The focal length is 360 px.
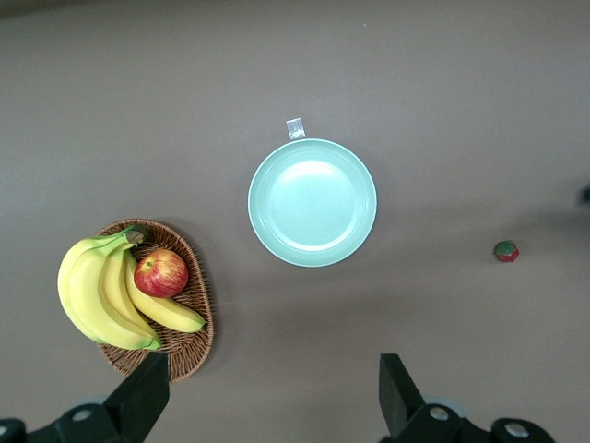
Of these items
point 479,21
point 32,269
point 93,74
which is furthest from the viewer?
point 32,269

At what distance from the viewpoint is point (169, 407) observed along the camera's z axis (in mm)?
629

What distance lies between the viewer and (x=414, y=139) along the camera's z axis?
0.55 meters

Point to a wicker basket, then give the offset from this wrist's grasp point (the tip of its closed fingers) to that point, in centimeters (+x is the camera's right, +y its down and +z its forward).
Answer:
(190, 341), offset (-17.2, 13.3, 43.8)

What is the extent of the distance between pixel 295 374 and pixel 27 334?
1.588ft

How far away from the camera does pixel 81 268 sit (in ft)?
1.63

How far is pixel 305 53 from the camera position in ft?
1.80

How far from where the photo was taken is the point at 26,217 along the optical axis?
609 mm

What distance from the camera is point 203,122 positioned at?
571 millimetres

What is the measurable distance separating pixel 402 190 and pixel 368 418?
389 mm

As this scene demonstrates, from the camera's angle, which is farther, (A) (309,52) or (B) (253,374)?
(B) (253,374)

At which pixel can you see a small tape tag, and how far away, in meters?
(295,129), 0.562 meters

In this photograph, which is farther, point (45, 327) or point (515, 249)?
point (45, 327)

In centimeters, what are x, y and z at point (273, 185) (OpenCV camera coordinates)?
(-3.9, -6.3, 56.9)

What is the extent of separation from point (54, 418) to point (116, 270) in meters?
0.35

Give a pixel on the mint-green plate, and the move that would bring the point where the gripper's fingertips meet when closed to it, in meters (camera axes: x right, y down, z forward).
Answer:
(312, 202), offset (0.034, -0.099, 0.405)

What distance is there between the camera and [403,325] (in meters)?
0.58

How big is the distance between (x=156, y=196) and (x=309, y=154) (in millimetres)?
261

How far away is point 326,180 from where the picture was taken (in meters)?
0.56

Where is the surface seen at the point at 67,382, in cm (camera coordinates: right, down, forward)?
(-41.5, 28.3, 63.8)
